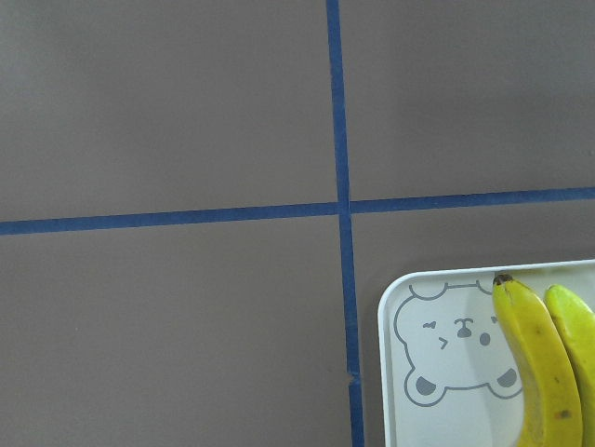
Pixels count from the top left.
Please verify whether the lens is less than 23 in from the spot at pixel (x=403, y=246). Return a boolean. Answer: true
Please verify whether the lens is less than 6 in from the banana @ (x=540, y=372). Return a boolean. Answer: false
Please verify whether the lens is less than 20 in from the spot at pixel (x=152, y=397). Return a boolean. Answer: true
Please verify whether the lens is less than 25 in from the spot at pixel (x=448, y=166). Return a boolean. Answer: true
Please verify whether the lens is less than 10 in from the spot at pixel (x=114, y=253). Return a boolean. Answer: false
Please verify whether the lens is less than 6 in from the spot at pixel (x=261, y=397). Return a boolean. Answer: false
Give me the depth of the spot at pixel (x=80, y=277). No need to be exact. Answer: approximately 13 in
